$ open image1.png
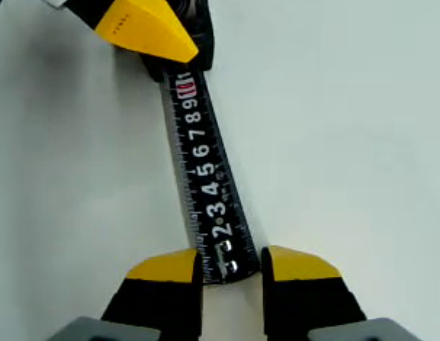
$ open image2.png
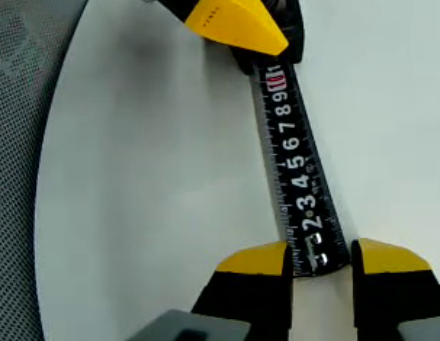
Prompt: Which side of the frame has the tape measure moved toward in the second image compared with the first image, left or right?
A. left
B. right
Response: B

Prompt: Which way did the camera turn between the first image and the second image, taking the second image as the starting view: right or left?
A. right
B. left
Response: A

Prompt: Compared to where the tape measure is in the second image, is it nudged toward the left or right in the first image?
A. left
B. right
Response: A

